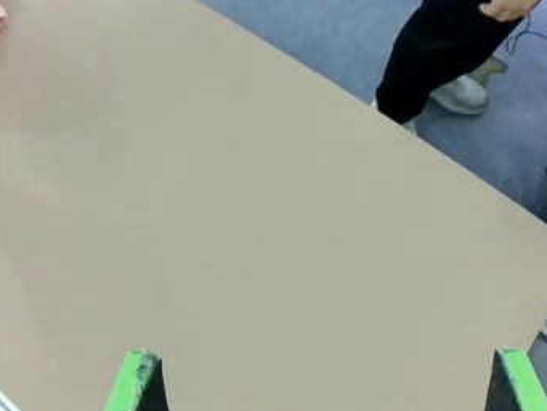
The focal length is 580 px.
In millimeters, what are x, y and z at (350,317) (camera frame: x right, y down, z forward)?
(91, 133, 679)

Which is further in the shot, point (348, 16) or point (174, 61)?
point (348, 16)

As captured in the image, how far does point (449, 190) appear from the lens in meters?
0.729

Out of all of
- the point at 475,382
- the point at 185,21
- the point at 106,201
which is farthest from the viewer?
the point at 185,21

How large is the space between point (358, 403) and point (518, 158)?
131.3 cm

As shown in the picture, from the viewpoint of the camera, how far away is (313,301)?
68.8 centimetres

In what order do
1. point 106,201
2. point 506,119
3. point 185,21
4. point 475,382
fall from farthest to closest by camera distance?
point 506,119 > point 185,21 > point 106,201 > point 475,382

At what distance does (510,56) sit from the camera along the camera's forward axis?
1.829 meters

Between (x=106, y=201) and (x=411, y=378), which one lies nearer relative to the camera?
(x=411, y=378)

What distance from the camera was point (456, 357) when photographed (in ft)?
2.153

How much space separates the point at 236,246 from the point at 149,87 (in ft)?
0.875

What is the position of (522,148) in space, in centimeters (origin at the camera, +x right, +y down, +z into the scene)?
(78.6, -18.3, 171.5)

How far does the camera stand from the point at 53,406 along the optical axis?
65.4 centimetres

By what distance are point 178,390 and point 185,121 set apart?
354 mm

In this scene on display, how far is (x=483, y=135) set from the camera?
68.27 inches

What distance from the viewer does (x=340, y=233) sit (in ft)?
2.344

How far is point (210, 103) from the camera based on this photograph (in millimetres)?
784

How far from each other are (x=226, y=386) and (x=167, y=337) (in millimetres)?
92

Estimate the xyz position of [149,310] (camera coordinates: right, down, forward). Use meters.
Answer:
(-0.152, 0.128, 0.692)

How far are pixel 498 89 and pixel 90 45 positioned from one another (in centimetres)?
140.7

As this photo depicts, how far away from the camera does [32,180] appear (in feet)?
2.491

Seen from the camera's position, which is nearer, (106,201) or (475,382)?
(475,382)

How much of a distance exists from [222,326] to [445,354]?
27.0cm
